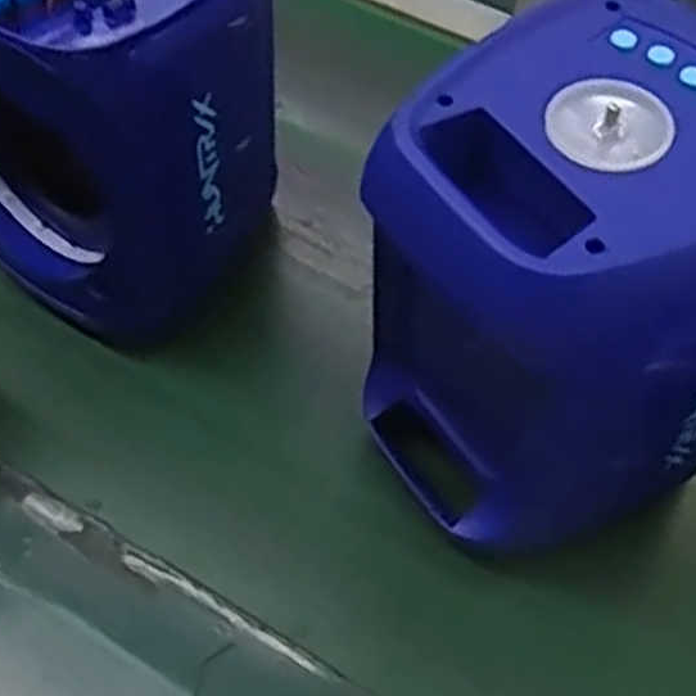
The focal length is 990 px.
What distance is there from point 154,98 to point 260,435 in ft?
0.69

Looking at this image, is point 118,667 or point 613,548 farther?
point 613,548

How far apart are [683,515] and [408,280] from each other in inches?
9.27

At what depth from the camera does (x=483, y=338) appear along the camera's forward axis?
0.46 meters

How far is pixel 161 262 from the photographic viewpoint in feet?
1.91

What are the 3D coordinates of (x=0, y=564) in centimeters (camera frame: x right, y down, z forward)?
(-18.5, 11.6, 53.9)

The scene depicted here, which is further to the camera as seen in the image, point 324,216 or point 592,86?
point 324,216

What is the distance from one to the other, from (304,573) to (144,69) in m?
0.28

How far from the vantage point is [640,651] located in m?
0.55

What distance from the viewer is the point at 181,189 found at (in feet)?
1.82

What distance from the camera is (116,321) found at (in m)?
0.61

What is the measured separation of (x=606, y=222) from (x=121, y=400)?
1.105 ft

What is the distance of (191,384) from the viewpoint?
623 millimetres

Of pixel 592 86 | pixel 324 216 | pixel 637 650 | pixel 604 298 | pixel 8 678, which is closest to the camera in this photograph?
pixel 604 298

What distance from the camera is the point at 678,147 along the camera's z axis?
40.1 cm

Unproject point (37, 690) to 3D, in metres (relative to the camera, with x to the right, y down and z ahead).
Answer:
(-0.151, 0.167, 0.493)

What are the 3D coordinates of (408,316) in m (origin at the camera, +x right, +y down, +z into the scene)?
(0.031, -0.016, 0.503)

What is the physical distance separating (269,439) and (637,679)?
251mm

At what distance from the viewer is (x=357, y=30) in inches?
28.61

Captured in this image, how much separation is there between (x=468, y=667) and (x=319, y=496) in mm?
127

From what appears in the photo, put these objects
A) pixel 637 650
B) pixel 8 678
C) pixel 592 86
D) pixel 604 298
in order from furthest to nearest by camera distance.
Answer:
pixel 637 650 → pixel 8 678 → pixel 592 86 → pixel 604 298

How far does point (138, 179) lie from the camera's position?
53.3 cm

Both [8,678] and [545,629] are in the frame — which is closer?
[8,678]
